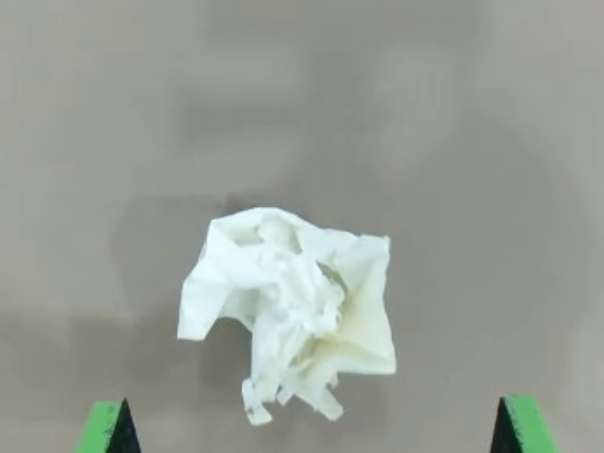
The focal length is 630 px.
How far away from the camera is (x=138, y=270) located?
0.184m

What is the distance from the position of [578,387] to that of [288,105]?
0.421ft

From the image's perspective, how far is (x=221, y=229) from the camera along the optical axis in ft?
0.519

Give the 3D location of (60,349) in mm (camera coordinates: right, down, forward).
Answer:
(-77, 38, 188)

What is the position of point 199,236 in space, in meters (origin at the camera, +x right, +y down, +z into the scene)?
(-0.030, 0.003, 0.183)

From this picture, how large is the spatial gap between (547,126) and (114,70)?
12.8 centimetres

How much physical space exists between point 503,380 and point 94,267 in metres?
0.131

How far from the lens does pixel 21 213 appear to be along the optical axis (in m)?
0.182

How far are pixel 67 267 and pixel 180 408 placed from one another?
5.6cm

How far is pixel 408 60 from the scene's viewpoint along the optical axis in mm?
175

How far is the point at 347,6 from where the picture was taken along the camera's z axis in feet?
0.566

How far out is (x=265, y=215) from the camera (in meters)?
0.166

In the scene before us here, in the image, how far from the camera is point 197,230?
0.598 ft

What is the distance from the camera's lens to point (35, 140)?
179mm

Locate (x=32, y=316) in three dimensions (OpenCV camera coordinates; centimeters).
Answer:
(-8.5, 2.8, 18.7)

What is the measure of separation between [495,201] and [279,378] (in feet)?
0.264

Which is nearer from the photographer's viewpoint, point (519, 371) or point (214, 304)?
point (214, 304)

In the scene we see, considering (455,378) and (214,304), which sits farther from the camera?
(455,378)

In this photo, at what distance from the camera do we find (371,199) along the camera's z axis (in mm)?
180

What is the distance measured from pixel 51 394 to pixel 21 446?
0.084ft
